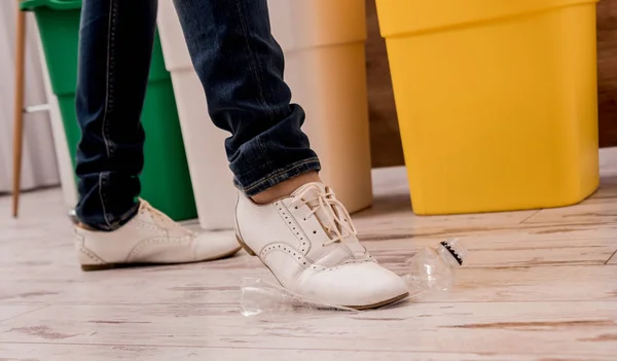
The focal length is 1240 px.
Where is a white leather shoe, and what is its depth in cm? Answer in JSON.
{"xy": [316, 249], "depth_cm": 151.2}
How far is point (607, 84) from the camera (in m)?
2.248
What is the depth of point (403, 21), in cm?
194.5
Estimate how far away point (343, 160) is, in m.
2.114
